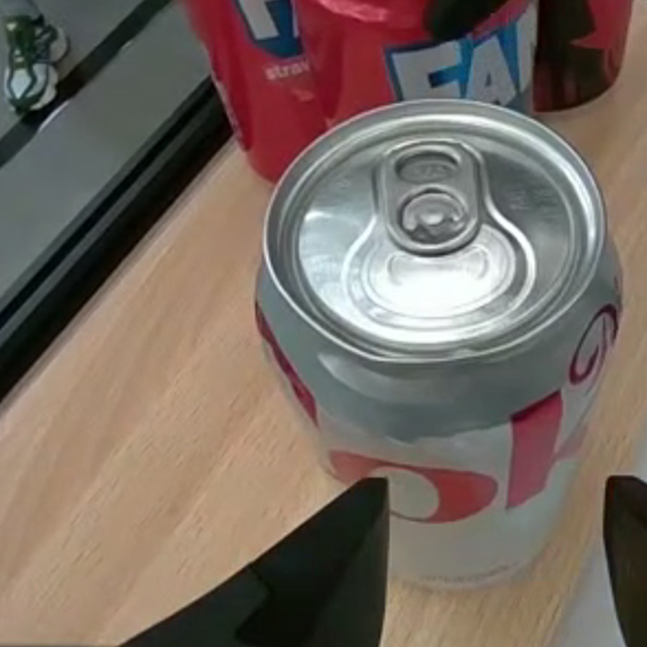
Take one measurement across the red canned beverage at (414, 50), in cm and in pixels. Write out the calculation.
True size ≈ 6.3 cm
Endpoints: (306, 50), (533, 50)
Size in pixels = 533 - 306 = 227 px
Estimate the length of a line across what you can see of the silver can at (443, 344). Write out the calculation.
True size ≈ 5.5 cm
Endpoints: (265, 344), (612, 344)
Size in pixels = 612 - 265 = 347 px
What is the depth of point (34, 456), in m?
0.234
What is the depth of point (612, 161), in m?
0.275
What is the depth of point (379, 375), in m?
0.101
